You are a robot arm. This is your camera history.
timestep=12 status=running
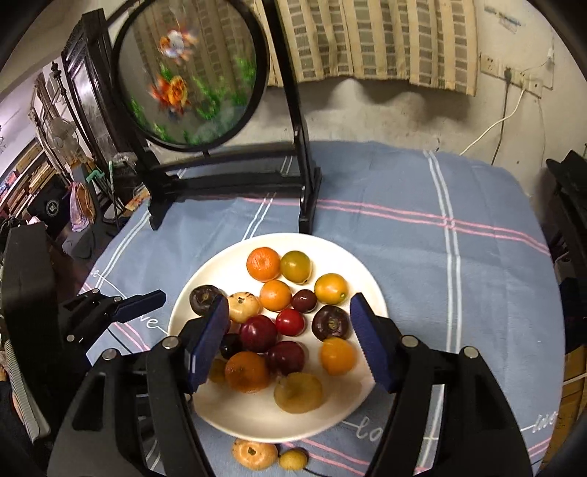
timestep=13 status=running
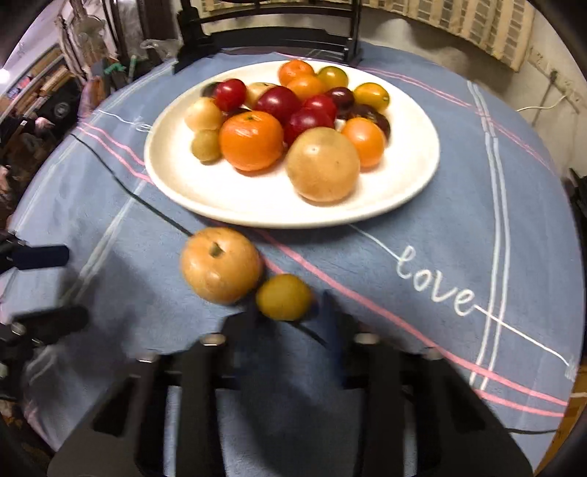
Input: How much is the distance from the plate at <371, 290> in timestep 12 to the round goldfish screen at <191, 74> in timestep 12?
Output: That's roughly 14.6 inches.
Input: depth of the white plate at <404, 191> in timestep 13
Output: It's roughly 4.5 inches from the lens.
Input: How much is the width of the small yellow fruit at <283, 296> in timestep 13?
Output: 1.0 inches
